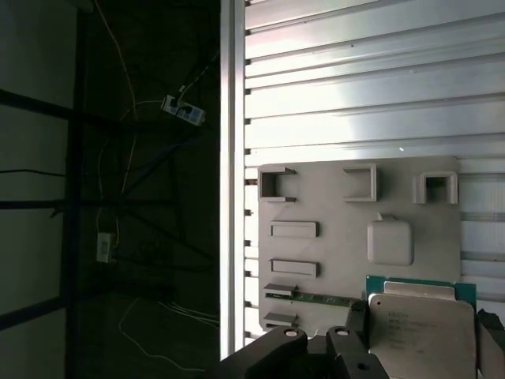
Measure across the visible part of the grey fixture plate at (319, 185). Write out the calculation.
True span: about 18.5 cm
Edges: (260, 250), (459, 242)
Span in the image = sqrt((459 - 260)^2 + (250 - 242)^2) = 199 px
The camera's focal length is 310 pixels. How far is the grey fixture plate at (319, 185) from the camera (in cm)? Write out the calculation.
Depth = focal length * true span / span in the image = 310 * 18.5 / 199 = 28.8 cm
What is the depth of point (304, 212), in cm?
31.8
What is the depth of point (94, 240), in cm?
158.4
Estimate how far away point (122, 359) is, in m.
1.507
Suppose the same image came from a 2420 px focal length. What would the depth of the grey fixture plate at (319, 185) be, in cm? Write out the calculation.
Depth = focal length * true span / span in the image = 2420 * 18.5 / 199 = 225.0 cm
